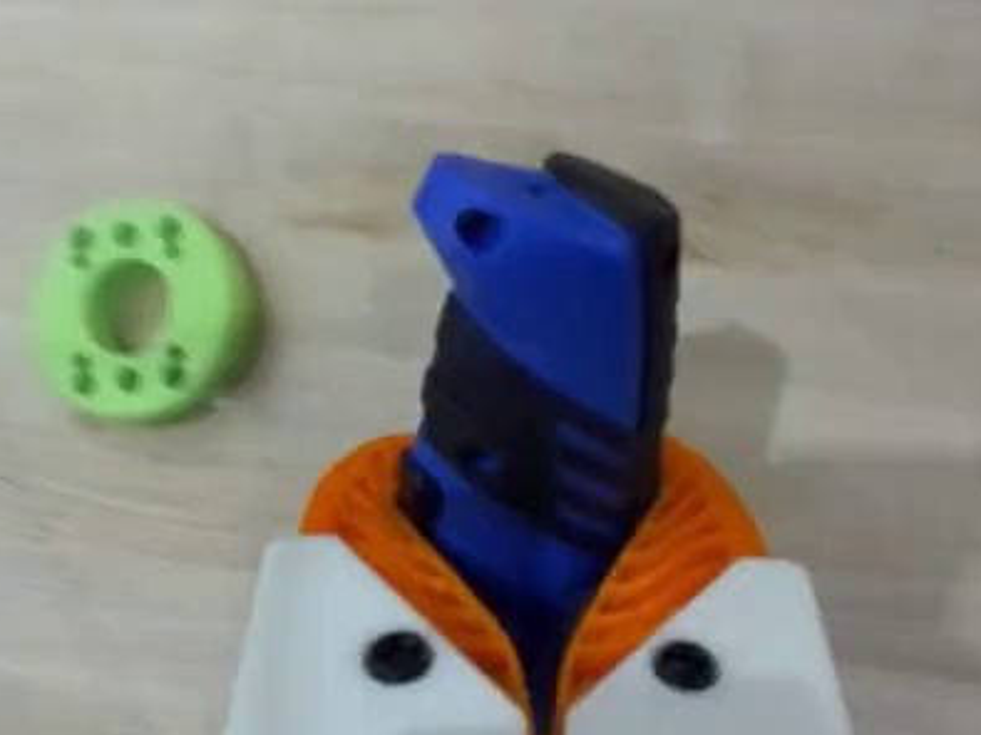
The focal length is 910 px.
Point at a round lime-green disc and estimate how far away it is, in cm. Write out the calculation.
Location: (132, 237)
Opposite edges: (36, 310), (257, 310)
Apparent span = 257 - 36 = 221 px
Physical span: about 8.8 cm
Depth = focal length * physical span / apparent span = 910 * 8.8 / 221 = 36.2 cm
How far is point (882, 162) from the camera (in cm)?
35.1
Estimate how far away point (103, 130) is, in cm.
39.7
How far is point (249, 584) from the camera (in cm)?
36.0
